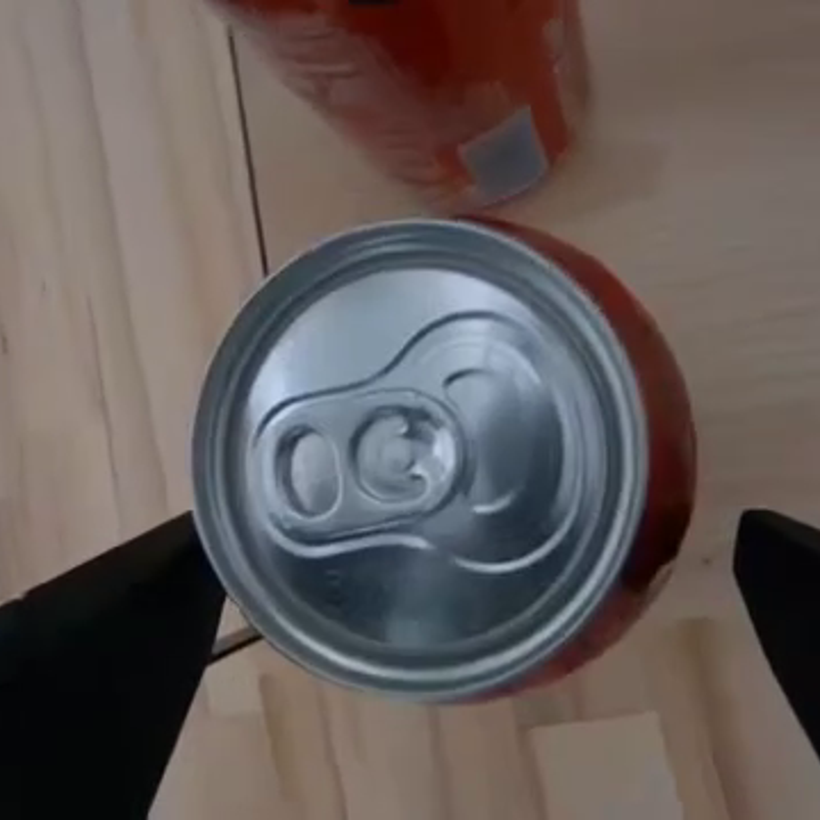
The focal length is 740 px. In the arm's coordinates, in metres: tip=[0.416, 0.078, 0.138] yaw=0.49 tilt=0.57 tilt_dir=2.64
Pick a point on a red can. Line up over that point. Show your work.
Red can: pixel (445, 456)
Going straight down, the gripper lands at: (494, 546)
Offset right in the image ≈ 0.002 m
Offset up in the image ≈ 0.012 m
Image right, in the arm's axes = (cos(yaw), sin(yaw)) = (cos(0.49), sin(0.49)) = (0.882, 0.471)
Image up, in the arm's axes = (-sin(yaw), cos(yaw)) = (-0.471, 0.882)
Move = offset right * image right + offset up * image up = 0.002 * (0.882, 0.471) + 0.012 * (-0.471, 0.882) = (-0.004, 0.012) m
Goal = tip + move = (0.416, 0.078) + (-0.004, 0.012) = (0.412, 0.090) m
Length of the move = sqrt((-0.004)^2 + 0.012^2) = 0.013 m
Lined up already (within 0.02 m)? 0.013 < 0.02, so yes
